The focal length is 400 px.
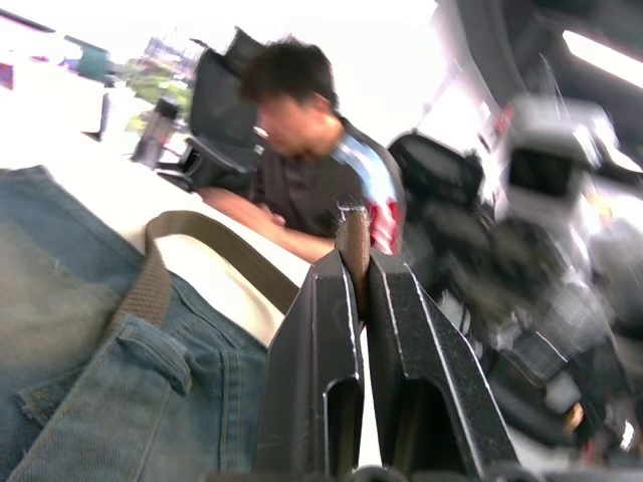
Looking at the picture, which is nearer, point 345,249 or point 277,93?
point 345,249

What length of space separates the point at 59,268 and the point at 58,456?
0.145m

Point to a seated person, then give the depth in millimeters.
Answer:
(301, 131), 883 millimeters

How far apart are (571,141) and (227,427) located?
0.725 feet

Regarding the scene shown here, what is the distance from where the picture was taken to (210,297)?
351mm

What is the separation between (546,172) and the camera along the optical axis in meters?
0.193

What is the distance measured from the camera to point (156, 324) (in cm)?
26.2

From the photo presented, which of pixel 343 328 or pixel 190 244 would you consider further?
pixel 190 244

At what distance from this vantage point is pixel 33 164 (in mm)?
386

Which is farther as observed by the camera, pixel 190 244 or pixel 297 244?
pixel 297 244

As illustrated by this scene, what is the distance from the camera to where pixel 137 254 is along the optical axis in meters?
0.334

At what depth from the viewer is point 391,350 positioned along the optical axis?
0.212 feet

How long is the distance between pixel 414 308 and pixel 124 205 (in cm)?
40.7

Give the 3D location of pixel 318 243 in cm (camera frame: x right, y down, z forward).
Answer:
(-0.7, 1.3, 87.8)

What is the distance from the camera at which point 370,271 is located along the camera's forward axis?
0.087 meters

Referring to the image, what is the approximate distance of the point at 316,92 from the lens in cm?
86.8

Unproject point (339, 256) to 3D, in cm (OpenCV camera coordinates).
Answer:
(0.4, 0.4, 8.8)

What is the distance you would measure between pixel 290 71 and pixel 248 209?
1.026ft
